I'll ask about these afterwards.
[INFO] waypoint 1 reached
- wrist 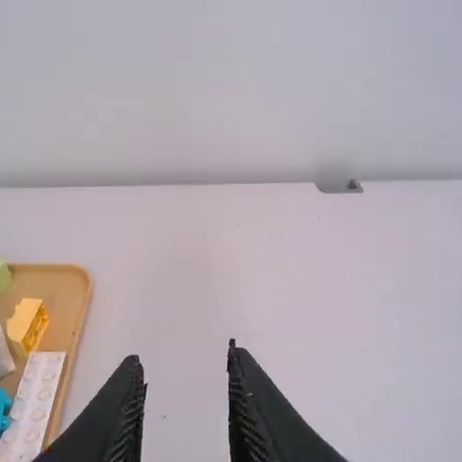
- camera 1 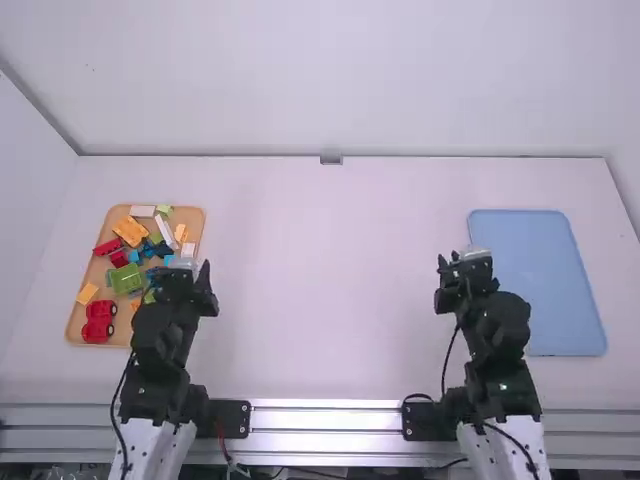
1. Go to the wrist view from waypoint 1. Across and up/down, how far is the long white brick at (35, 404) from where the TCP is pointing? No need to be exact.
Left by 12 centimeters; down by 17 centimeters.
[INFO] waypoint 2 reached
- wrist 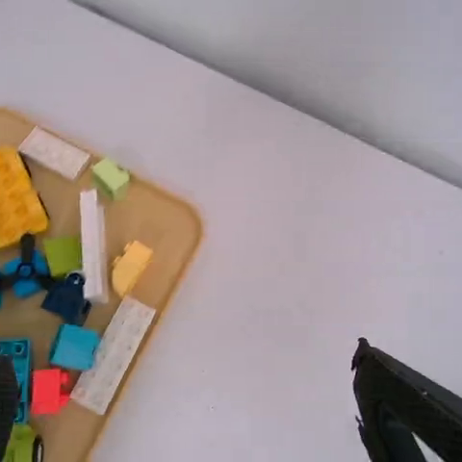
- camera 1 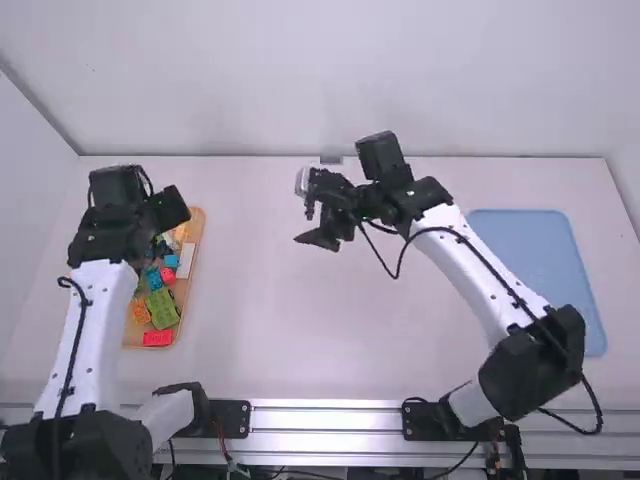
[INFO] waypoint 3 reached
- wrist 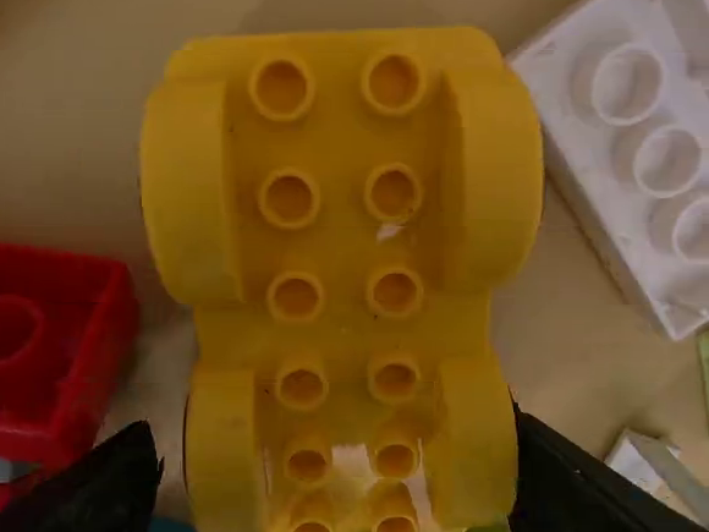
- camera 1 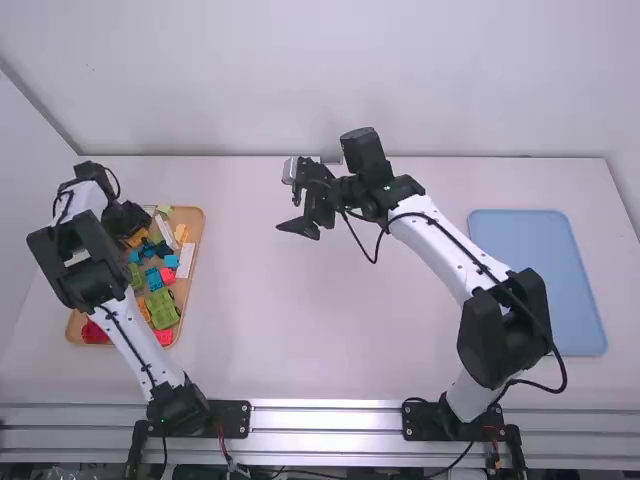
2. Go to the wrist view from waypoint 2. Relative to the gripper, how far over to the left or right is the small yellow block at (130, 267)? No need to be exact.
Left by 5 centimeters.
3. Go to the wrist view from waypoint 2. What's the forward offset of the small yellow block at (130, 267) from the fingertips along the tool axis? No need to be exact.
21 centimeters.
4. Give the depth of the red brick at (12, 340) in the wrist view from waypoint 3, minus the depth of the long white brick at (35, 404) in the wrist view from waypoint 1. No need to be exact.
-21 centimeters.
